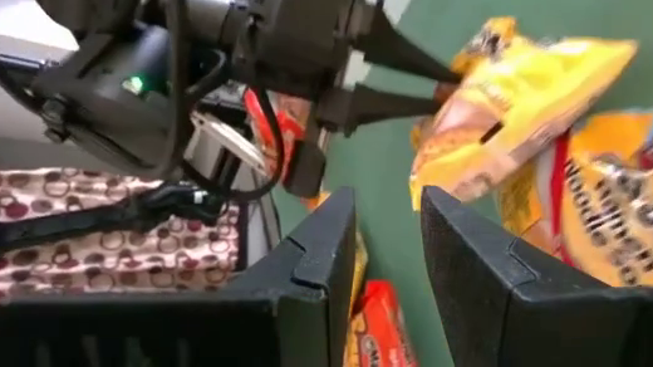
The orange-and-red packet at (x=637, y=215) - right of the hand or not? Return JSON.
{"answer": true}
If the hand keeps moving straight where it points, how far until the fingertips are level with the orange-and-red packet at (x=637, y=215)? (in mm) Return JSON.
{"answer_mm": 40}
